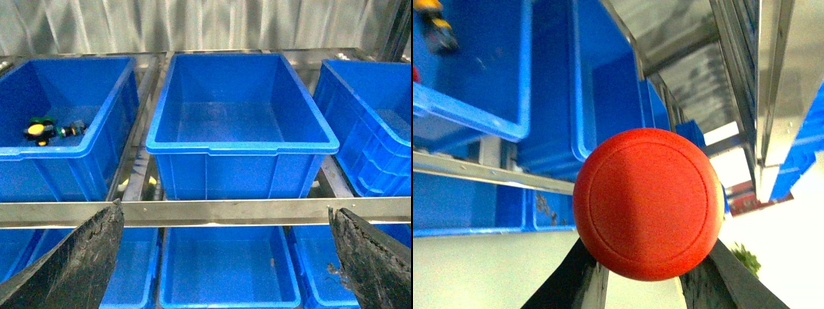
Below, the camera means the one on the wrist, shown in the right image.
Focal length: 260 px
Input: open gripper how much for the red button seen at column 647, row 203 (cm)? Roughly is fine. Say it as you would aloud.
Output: Four centimetres.
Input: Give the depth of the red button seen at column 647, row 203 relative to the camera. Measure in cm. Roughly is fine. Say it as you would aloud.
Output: Six centimetres.
